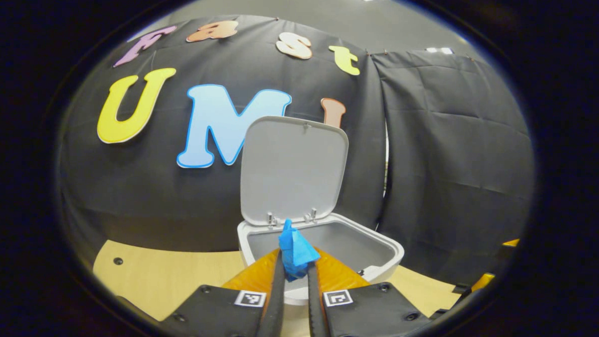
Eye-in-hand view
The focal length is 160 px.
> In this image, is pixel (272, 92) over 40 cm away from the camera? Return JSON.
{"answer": true}
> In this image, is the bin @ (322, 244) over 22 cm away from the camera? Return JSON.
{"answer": true}
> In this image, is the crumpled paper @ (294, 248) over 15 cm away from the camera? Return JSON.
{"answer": false}
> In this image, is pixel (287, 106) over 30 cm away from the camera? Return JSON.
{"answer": true}
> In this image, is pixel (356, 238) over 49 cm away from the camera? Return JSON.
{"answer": false}
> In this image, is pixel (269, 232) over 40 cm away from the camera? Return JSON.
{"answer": false}
